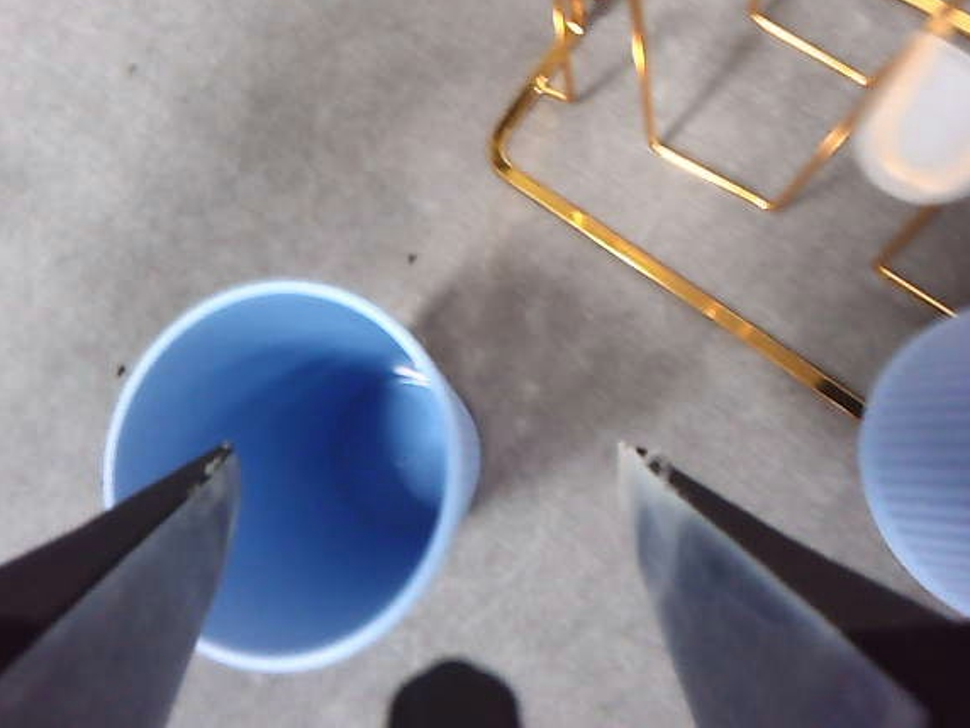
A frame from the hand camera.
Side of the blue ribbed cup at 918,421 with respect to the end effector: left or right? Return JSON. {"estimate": "right"}
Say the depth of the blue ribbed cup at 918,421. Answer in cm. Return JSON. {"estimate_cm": 18.9}
